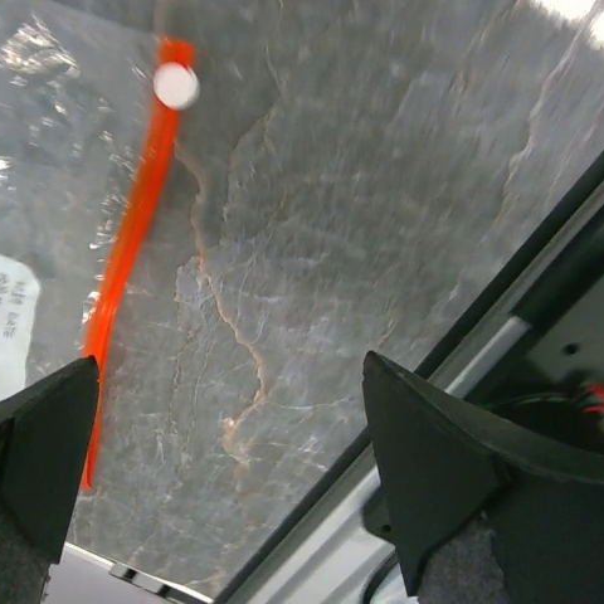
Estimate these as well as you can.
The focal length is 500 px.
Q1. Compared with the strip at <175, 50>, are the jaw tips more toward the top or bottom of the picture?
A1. bottom

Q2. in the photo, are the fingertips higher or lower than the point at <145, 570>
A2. higher

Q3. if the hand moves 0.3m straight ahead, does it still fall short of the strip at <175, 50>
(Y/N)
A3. N

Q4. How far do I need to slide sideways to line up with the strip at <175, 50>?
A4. left 2.2cm

